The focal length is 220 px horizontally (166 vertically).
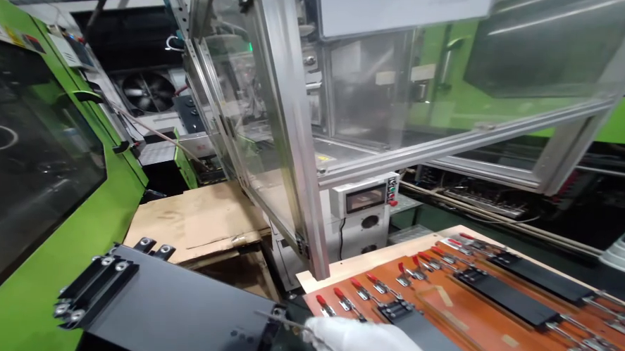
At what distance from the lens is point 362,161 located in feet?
1.132

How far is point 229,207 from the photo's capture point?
2.800 feet

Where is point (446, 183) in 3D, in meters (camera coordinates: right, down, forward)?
(1.123, 0.097, 2.250)

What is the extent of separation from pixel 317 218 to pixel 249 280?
1.164m

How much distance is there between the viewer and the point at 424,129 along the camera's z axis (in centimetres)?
203.3

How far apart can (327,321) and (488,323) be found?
2.618 ft

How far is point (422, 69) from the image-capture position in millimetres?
849

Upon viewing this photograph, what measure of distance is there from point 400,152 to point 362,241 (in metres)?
1.101

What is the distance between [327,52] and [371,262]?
1.277 m

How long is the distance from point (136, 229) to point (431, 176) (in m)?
2.365

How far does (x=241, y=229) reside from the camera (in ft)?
2.340

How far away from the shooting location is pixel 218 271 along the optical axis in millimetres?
1269

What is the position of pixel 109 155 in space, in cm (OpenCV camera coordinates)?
(-94.1, -12.5, 86.3)

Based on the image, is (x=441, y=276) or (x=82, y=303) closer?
(x=82, y=303)

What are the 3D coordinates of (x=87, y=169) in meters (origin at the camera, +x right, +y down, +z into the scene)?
(-1.234, -0.047, 0.991)

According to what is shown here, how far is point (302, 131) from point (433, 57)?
187.0 centimetres

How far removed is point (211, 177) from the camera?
326.8cm

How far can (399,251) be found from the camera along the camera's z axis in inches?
38.47

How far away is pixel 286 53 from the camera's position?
0.216 m
